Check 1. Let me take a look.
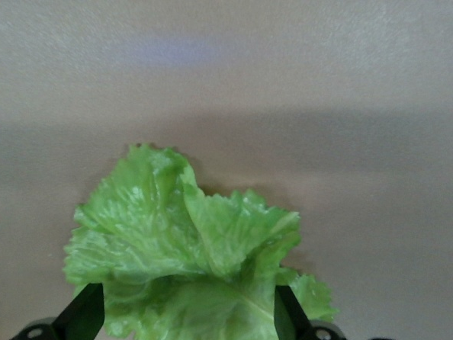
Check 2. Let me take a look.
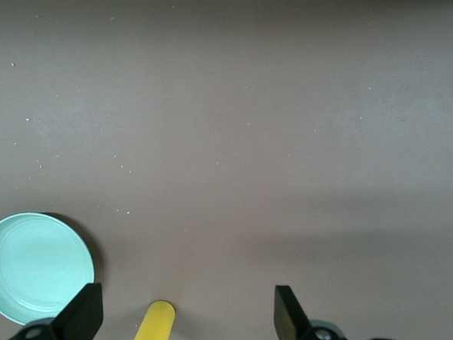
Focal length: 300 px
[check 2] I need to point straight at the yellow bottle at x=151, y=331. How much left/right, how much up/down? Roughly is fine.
Move 7 cm left and 18 cm down.
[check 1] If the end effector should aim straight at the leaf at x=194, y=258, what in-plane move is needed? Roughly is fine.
That's 0 cm right and 2 cm up.
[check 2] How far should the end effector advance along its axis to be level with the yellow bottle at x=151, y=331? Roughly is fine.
24 cm along the approach axis.
